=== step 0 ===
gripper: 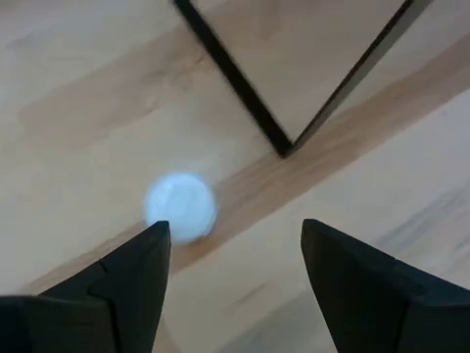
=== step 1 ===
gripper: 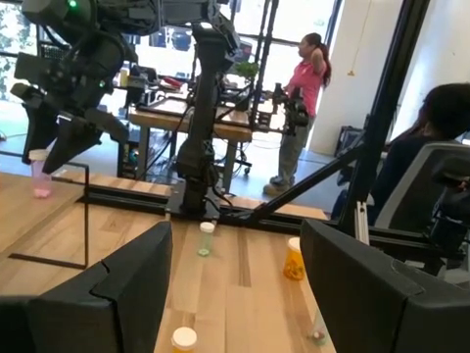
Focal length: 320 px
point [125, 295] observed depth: 6.1cm
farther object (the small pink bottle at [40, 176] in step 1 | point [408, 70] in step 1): point [408, 70] in step 1
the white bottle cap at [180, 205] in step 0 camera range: 17.2cm
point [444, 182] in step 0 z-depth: 19.5cm
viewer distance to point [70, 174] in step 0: 17.3cm
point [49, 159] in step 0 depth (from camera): 17.3cm
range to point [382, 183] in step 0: 19.1cm
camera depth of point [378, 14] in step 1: 471.2cm
